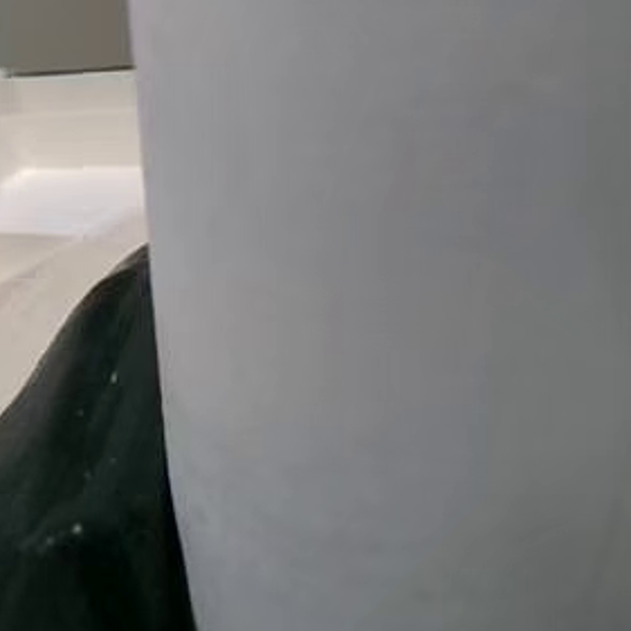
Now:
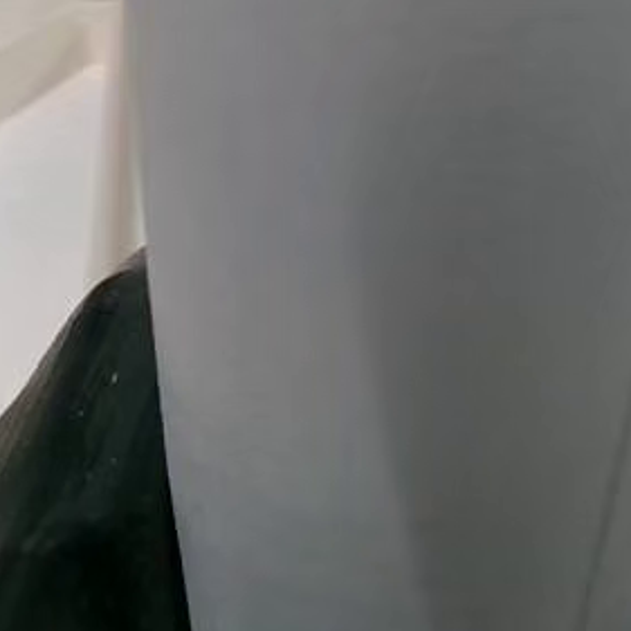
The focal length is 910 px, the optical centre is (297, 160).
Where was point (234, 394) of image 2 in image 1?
moved
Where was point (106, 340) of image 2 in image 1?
on the gripper
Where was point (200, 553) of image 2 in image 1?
moved
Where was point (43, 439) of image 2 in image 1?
on the gripper
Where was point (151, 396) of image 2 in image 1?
on the gripper
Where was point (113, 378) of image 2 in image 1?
on the gripper
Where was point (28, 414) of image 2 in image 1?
on the gripper
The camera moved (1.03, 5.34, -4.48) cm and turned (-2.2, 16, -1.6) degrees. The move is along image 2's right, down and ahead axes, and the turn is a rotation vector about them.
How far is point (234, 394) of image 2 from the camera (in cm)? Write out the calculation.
Same point in image 1: it moved, so can't triangulate
Depth ≈ 5.3 cm
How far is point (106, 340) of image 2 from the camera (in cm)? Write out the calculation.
Same point in image 1: it moves with the camera, so can't triangulate
Depth ≈ 6.8 cm
